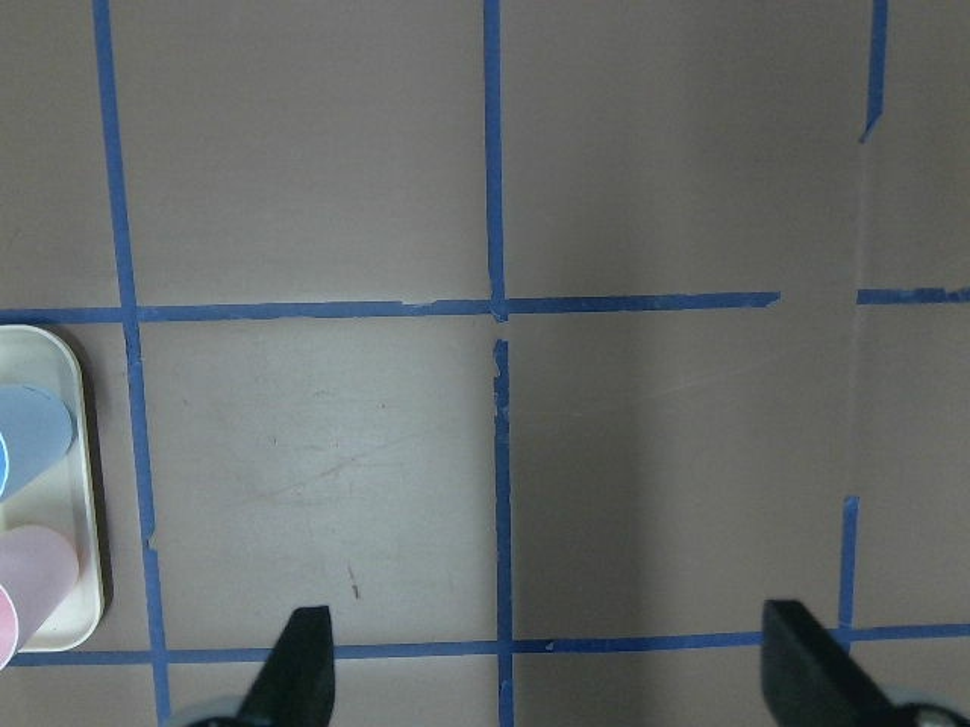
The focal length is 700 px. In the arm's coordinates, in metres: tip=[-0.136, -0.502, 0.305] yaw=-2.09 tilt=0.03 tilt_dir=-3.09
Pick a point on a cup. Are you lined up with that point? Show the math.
Cup: at (35, 417)
Going straight down, the gripper lands at: (499, 390)
Offset right in the picture ≈ -0.287 m
Offset up in the picture ≈ -0.006 m
Picture right, in the arm's axes = (cos(yaw), sin(yaw)) = (cos(-2.09), sin(-2.09)) = (-0.496, -0.868)
Picture up, in the arm's axes = (-sin(yaw), cos(yaw)) = (0.868, -0.496)
Move = offset right · picture right + offset up · picture up = -0.287 · (-0.496, -0.868) + (-0.006) · (0.868, -0.496) = (0.137, 0.252) m
New position = tip + move = (-0.136, -0.502) + (0.137, 0.252) = (0.001, -0.250) m
Distance to move = √(0.137² + 0.252²) = 0.287 m
Lined up (within 0.02 m)? 0.287 ≥ 0.02, so no
